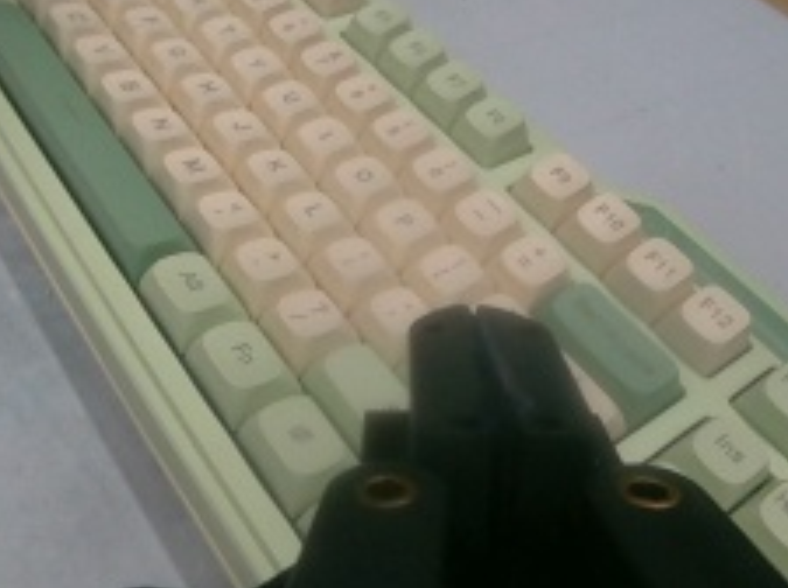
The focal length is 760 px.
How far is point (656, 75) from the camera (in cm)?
33.5
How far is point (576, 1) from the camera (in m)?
0.365
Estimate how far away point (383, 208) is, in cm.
19.8
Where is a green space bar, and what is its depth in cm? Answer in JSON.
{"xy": [127, 211], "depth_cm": 18.4}
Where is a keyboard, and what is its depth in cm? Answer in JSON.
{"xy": [274, 180], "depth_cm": 19.8}
